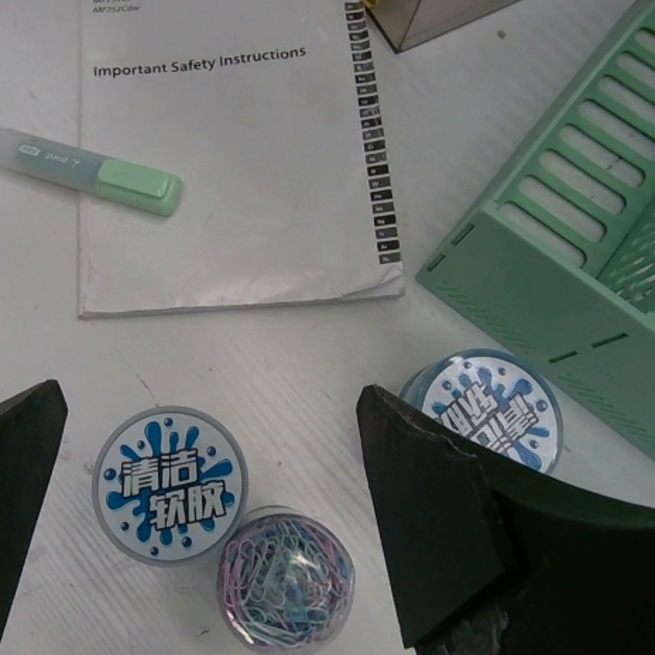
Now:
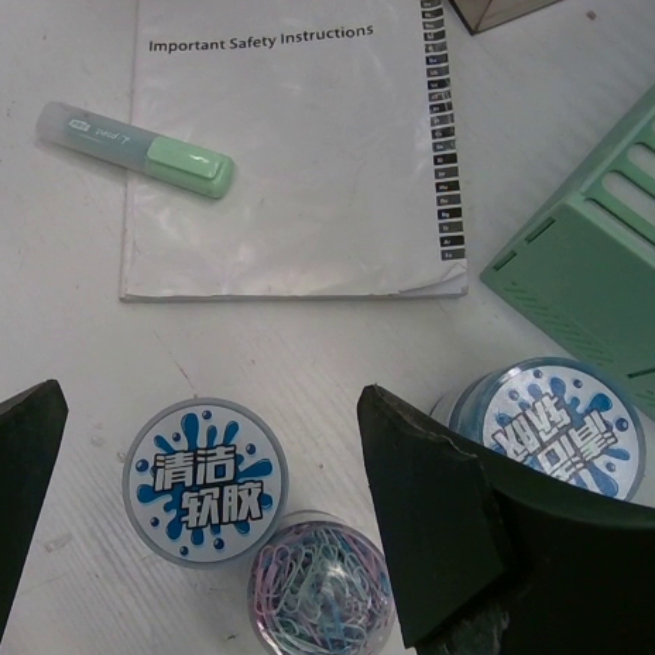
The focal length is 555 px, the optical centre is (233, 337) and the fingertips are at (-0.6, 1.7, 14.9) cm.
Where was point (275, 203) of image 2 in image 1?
[223, 218]
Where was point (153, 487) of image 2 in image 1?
[121, 494]
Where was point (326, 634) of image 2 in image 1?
[292, 618]
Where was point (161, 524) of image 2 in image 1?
[131, 528]
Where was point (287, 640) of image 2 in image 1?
[256, 627]
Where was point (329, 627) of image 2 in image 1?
[294, 611]
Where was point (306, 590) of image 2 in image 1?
[270, 579]
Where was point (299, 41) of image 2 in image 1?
[237, 63]
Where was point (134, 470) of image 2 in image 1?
[103, 479]
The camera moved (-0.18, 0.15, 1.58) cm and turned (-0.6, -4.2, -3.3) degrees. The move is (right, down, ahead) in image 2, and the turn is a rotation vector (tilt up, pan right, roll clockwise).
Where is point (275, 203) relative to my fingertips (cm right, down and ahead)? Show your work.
Same point in image 1: (223, 218)
Lens distortion: small
Without the rotation = (223, 218) rotated by (0.6, 4.2, 3.3) degrees = (271, 212)
Disparity in y = 212 - 203 = 9 px, too small to triangulate
Depth ≈ 30.3 cm
Right of the camera = (x - centre x) · depth / focal length = (275 - 233) · 30.3 / 555 = 2.3 cm
Down from the camera = (y - centre y) · depth / focal length = (203 - 337) · 30.3 / 555 = -7.3 cm
Offset = (right, down, depth) - fingertips = (2.3, -7.3, 30.3) - (-0.6, 1.7, 14.9) = (2.9, -9.0, 15.4) cm
If I closed now, would that point be between the fingertips? no
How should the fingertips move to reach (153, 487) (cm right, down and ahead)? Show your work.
Same point in image 1: (121, 494)
Lens distortion: small
Without the rotation = (121, 494) rotated by (0.6, 4.2, 3.3) degrees = (155, 480)
Disparity in y = 480 - 487 = -7 px, too small to triangulate
Depth ≈ 21.1 cm
Right of the camera = (x - centre x) · depth / focal length = (153 - 233) · 21.1 / 555 = -3.0 cm
Down from the camera = (y - centre y) · depth / focal length = (487 - 337) · 21.1 / 555 = 5.7 cm
Offset = (right, down, depth) - fingertips = (-3.0, 5.7, 21.1) - (-0.6, 1.7, 14.9) = (-2.4, 4.0, 6.2) cm
If I closed now, would that point be between the fingertips? no
